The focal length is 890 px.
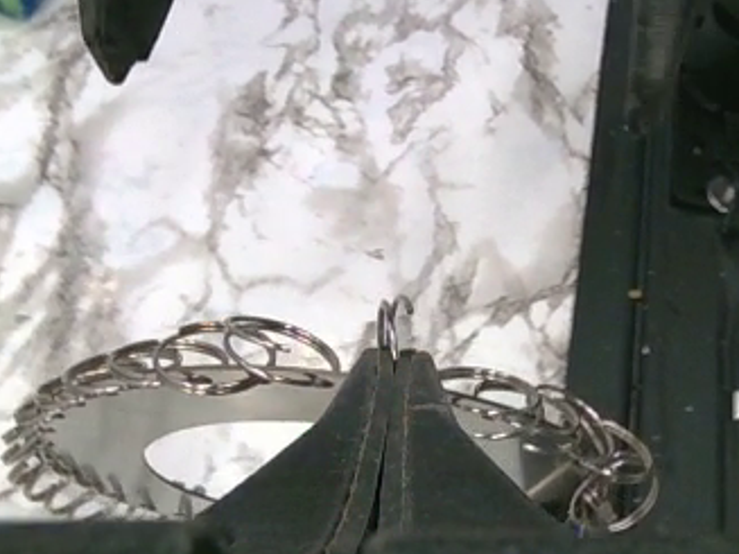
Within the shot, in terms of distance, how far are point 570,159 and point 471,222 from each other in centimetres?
7.8

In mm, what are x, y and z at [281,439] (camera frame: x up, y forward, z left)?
(-77, 425, 41)

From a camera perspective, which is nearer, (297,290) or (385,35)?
(297,290)

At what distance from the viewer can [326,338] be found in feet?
1.490

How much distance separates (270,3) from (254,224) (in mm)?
182

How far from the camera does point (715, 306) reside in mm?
464

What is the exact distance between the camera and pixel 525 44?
1.877ft

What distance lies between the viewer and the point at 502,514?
3.18 inches

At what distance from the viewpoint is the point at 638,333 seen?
45.7 centimetres

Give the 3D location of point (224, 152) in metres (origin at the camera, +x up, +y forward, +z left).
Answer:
(0.072, 0.520, 0.083)

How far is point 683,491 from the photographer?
1.343 feet

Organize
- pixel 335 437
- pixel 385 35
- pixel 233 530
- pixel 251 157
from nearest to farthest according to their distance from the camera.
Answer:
1. pixel 233 530
2. pixel 335 437
3. pixel 251 157
4. pixel 385 35

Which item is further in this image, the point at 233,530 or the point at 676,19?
the point at 676,19

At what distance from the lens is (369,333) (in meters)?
0.455

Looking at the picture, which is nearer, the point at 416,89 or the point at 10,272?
the point at 10,272

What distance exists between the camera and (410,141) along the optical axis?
52.6 centimetres

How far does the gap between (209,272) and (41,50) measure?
0.204 metres

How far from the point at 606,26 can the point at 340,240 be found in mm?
250

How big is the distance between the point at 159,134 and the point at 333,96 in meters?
0.106

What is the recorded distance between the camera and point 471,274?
0.475 m

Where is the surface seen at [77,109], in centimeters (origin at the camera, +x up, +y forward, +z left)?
(10.0, 53.8, 17.3)

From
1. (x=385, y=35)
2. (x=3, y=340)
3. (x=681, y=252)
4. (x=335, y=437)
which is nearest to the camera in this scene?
(x=335, y=437)
